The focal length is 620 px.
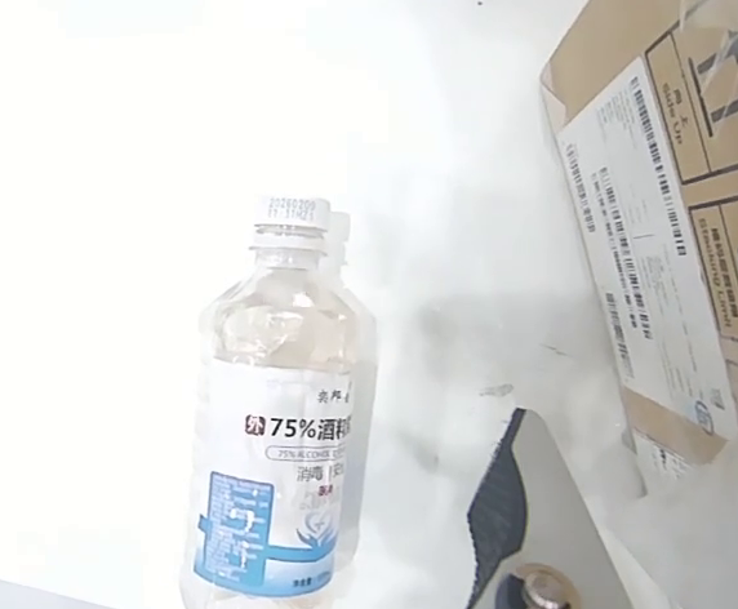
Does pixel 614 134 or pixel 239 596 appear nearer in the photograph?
pixel 614 134

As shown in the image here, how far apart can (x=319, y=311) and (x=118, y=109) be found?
14.4 centimetres

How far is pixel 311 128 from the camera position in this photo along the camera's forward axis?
0.281 m

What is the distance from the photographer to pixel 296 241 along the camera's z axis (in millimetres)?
237

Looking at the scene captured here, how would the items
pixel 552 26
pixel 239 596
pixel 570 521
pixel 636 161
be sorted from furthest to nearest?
pixel 552 26 → pixel 239 596 → pixel 636 161 → pixel 570 521

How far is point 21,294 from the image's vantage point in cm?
28.9

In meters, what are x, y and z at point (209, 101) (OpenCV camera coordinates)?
(-0.071, -0.092, 0.282)

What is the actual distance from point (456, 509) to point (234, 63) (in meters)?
0.222

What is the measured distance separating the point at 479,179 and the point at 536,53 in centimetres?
5.2

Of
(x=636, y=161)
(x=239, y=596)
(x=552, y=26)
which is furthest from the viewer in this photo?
(x=552, y=26)

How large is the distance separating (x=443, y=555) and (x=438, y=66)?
0.212 metres

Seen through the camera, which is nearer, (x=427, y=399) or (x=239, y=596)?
(x=239, y=596)

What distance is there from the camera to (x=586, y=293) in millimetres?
281

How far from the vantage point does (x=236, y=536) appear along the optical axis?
22.4cm

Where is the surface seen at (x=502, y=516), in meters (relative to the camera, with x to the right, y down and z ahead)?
(0.024, 0.039, 0.118)

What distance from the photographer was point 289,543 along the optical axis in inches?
8.95

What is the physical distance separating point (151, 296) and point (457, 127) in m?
0.152

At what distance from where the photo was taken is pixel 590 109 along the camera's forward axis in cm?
21.3

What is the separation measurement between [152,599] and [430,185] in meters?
0.244

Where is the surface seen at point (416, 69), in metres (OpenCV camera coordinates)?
(0.018, -0.096, 0.279)

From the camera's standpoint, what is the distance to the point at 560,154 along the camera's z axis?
0.908 ft

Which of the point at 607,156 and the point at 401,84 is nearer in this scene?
the point at 607,156

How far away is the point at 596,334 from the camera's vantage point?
0.925 feet
